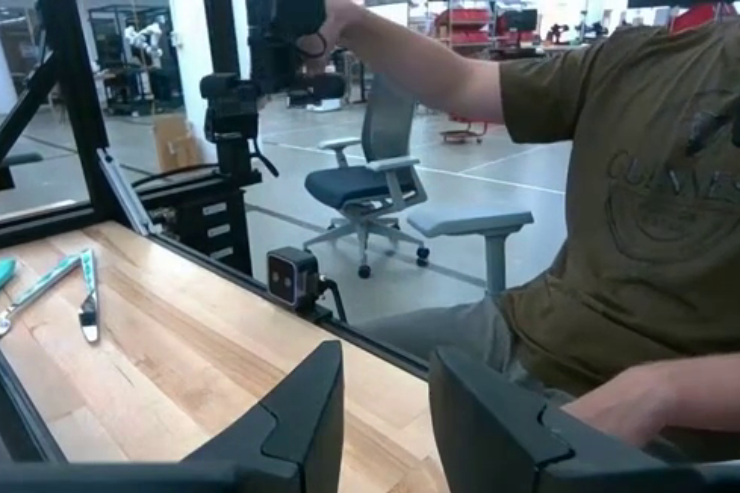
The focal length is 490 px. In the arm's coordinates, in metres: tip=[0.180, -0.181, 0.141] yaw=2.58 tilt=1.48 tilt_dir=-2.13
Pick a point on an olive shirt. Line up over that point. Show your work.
Olive shirt: pixel (672, 180)
Spot straight below the gripper: below the image
Offset right in the image ≈ 0.285 m
Offset up in the image ≈ 0.340 m
Image right, in the arm's axes = (cos(yaw), sin(yaw)) = (cos(2.58), sin(2.58)) = (-0.846, 0.533)
Image up, in the arm's axes = (-sin(yaw), cos(yaw)) = (-0.533, -0.846)
Move = offset right × image right + offset up × image up = 0.285 × (-0.846, 0.533) + 0.340 × (-0.533, -0.846) = (-0.422, -0.136) m
Goal = tip + move = (0.180, -0.181) + (-0.422, -0.136) = (-0.242, -0.317) m
Distance to move = √((-0.422)² + (-0.136)²) = 0.443 m
Lined up before moving (within 0.02 m)? 0.443 ≥ 0.02, so no
